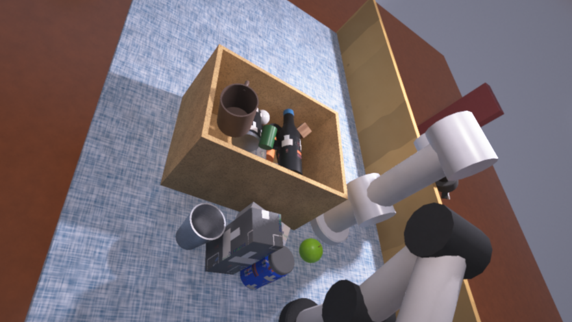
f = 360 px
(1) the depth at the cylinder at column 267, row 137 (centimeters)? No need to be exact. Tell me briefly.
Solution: I'd say 88 cm.
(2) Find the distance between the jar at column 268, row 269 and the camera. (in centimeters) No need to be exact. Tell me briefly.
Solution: Close to 78 cm.
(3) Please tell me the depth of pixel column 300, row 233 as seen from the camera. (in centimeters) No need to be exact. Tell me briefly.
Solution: The depth is 105 cm.
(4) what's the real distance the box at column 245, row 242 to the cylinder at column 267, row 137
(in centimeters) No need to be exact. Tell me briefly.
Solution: They're about 28 cm apart.
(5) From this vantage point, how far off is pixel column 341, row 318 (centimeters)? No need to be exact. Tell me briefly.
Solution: Estimated at 71 cm.
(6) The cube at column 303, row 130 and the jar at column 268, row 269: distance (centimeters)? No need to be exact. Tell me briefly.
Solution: Just about 39 cm.
